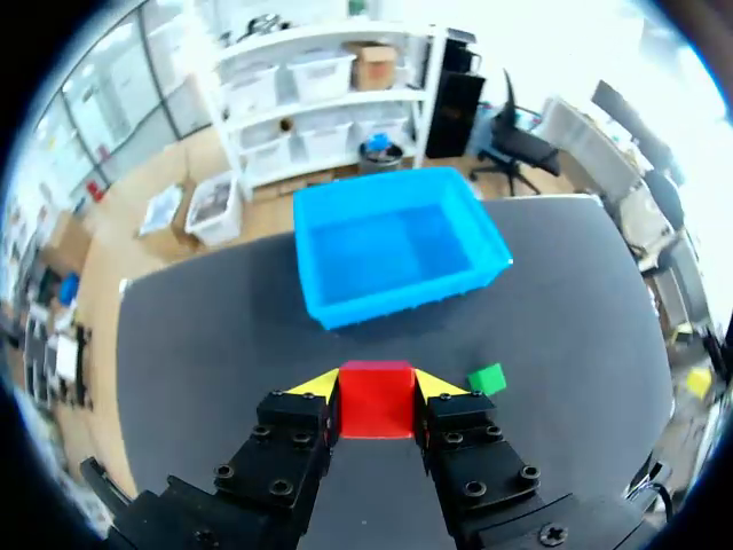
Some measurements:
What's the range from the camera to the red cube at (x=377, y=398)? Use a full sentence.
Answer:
From the lens, the red cube at (x=377, y=398) is about 9.6 cm away.
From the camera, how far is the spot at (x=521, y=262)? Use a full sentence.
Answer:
The spot at (x=521, y=262) appears at a camera distance of 33.3 cm.
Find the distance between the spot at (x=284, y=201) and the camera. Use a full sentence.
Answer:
In camera coordinates, the spot at (x=284, y=201) has a depth of 135.1 cm.
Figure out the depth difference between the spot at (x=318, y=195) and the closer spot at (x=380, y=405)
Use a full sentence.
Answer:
The offset in depth of the spot at (x=318, y=195) relative to the spot at (x=380, y=405) is 19.3 cm.
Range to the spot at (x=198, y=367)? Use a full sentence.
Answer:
In camera coordinates, the spot at (x=198, y=367) has a depth of 23.7 cm.
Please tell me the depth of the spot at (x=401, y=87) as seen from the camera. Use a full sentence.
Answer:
The image puts the spot at (x=401, y=87) at a depth of 100.6 cm.
